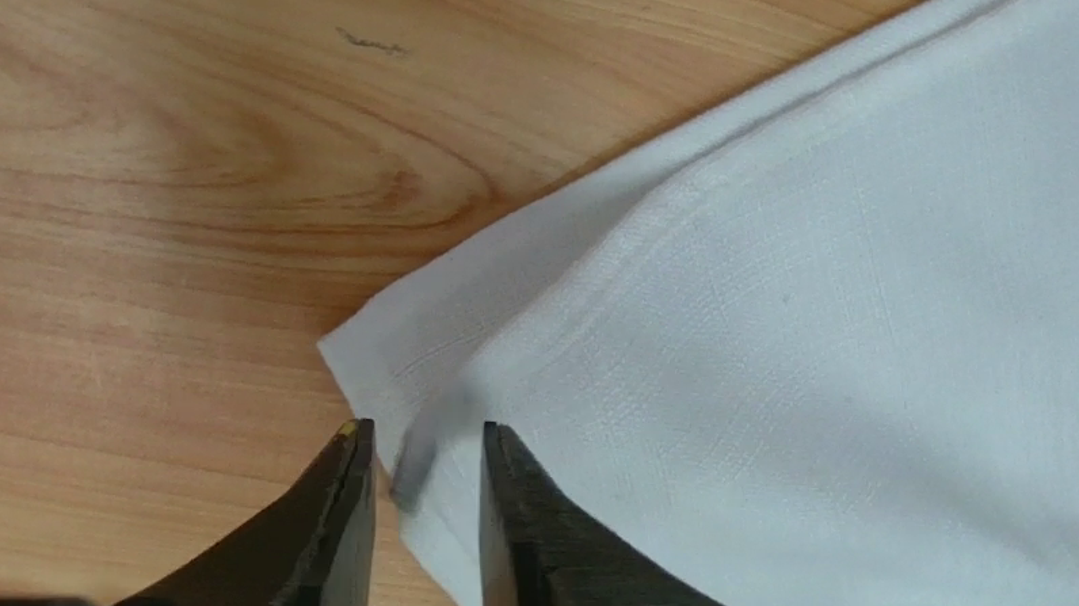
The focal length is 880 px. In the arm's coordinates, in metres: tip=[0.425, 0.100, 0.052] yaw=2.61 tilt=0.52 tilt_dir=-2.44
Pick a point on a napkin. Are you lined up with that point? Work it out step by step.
Napkin: pixel (938, 305)
Going straight down, the gripper lands at: (396, 358)
Error right in the image ≈ 0.128 m
Error up in the image ≈ 0.005 m
Image right, in the arm's axes = (cos(yaw), sin(yaw)) = (cos(2.61), sin(2.61)) = (-0.862, 0.507)
Image up, in the arm's axes = (-sin(yaw), cos(yaw)) = (-0.507, -0.862)
Move = error right * image right + error up * image up = 0.128 * (-0.862, 0.507) + 0.005 * (-0.507, -0.862) = (-0.113, 0.061) m
New position = tip + move = (0.425, 0.100) + (-0.113, 0.061) = (0.312, 0.161) m
Distance to move = sqrt((-0.113)^2 + 0.061^2) = 0.128 m
Lined up (within 0.02 m)? 0.128 >= 0.02, so no
